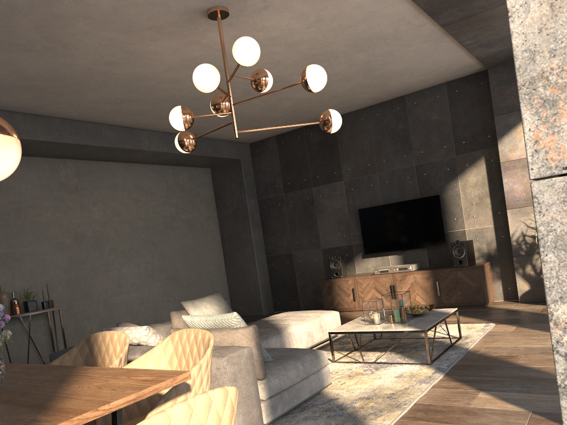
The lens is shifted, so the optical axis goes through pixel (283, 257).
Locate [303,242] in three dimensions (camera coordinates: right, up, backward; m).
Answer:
(0.33, 0.25, -8.29)

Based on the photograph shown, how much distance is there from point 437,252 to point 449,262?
0.22 m

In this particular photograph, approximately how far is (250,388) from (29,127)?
4.32 m

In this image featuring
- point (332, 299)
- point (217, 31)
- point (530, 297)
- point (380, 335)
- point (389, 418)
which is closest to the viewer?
point (389, 418)

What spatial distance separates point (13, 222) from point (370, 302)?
175 inches

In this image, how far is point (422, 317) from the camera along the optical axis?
178 inches

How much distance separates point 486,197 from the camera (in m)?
6.54

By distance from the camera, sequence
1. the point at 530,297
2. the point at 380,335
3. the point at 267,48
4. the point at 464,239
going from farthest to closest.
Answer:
the point at 464,239
the point at 530,297
the point at 380,335
the point at 267,48

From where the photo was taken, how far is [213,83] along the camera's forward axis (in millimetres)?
3309

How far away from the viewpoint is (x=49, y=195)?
6.38m

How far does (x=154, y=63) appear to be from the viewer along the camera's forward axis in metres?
4.64

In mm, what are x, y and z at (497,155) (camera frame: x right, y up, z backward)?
(2807, 1340, -6415)

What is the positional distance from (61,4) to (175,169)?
15.9 ft

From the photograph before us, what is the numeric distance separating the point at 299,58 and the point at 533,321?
145 inches

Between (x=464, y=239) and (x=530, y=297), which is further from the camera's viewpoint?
(x=464, y=239)

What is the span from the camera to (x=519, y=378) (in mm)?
3434

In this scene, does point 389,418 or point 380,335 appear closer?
point 389,418

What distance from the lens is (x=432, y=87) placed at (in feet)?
22.3

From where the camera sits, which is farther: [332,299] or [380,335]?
[332,299]

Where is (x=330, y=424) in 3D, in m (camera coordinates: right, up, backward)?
(0.29, -1.04, -3.06)

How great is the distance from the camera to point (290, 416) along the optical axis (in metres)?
3.30

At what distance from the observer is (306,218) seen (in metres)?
8.21

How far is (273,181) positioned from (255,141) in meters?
0.80
